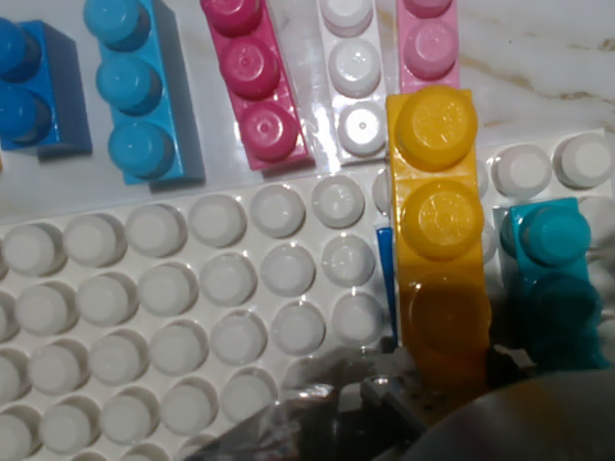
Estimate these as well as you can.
How far does the camera sit from the spot at (374, 108), in inches? Round it. Format: JSON
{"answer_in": 12}
Taking 20 inches as the threshold, is the spot at (268, 202) beyond it from the camera? Format: JSON
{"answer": false}
Length of the straight line joining the spot at (69, 268) and the spot at (177, 173), in inches? Round it. Format: JSON
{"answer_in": 3}
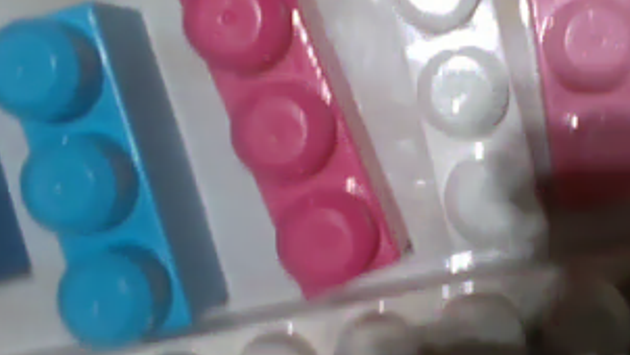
How far does the camera sit from the spot at (441, 349), in inches? Round it. Format: JSON
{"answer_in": 11}
Taking 30 inches as the threshold, is the spot at (416, 345) beyond it from the camera? Format: JSON
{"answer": false}
Length of the straight line joining the spot at (295, 333) and the spot at (441, 349), in inches? Round it. Format: JSON
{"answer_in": 2}
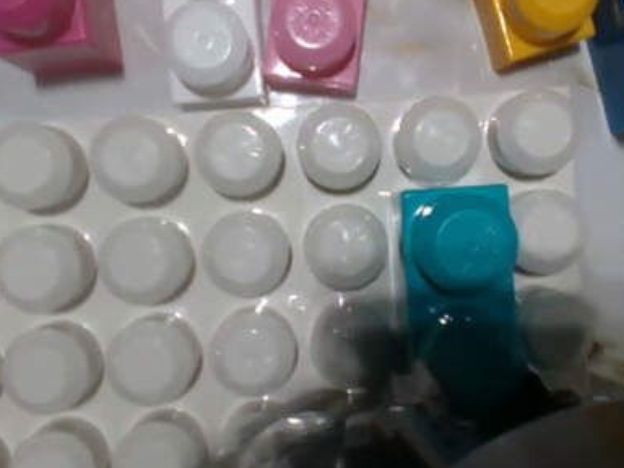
How far does the camera sit from the spot at (433, 221), in inches? Round it. Format: JSON
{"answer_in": 8}
Taking 5.2 inches as the threshold, is the spot at (337, 200) beyond it from the camera? Format: JSON
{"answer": true}
Length of the straight line joining the spot at (239, 33) and the spot at (424, 215), in inches? Round it. Format: JSON
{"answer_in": 3}
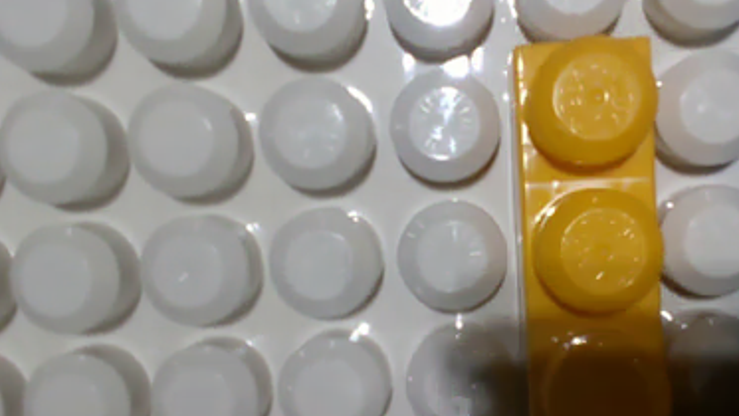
How far does the camera sit from the spot at (587, 290), in inches? Round it. Format: JSON
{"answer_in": 7}
Taking 6 inches as the threshold, is the spot at (209, 34) beyond it from the camera? Format: JSON
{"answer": true}
Length of the straight line joining the spot at (587, 290) and the spot at (591, 70), in inches? Round it. Format: JSON
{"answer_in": 2}
